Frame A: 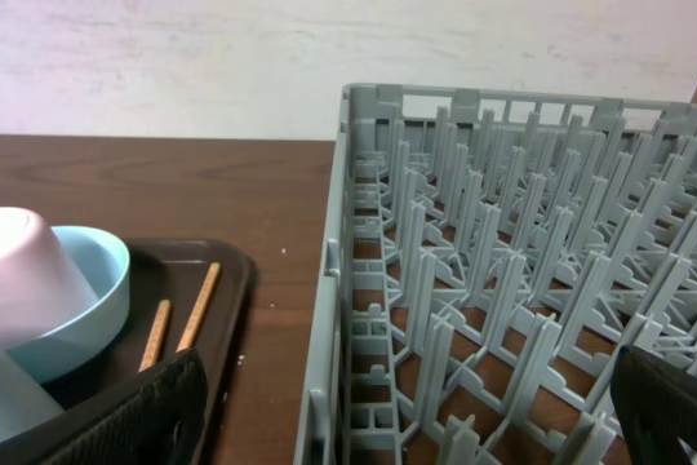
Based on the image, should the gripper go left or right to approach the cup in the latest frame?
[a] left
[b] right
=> a
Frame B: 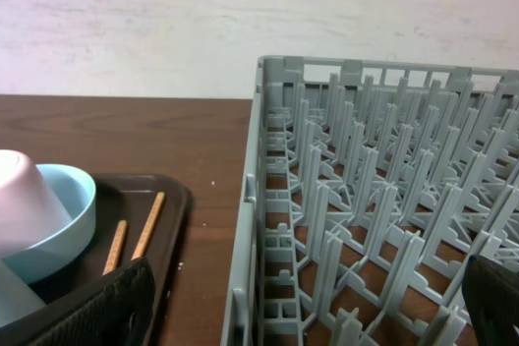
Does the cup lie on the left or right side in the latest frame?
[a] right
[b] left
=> b
